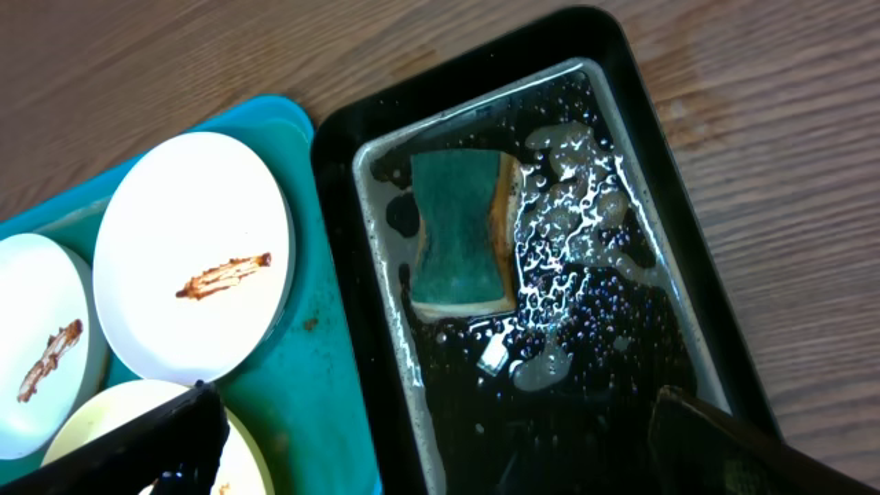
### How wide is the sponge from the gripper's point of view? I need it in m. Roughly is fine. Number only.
0.05

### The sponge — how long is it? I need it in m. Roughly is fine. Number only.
0.09

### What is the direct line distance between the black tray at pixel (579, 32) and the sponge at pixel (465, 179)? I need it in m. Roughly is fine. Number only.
0.10

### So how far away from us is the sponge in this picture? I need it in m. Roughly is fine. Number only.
0.25

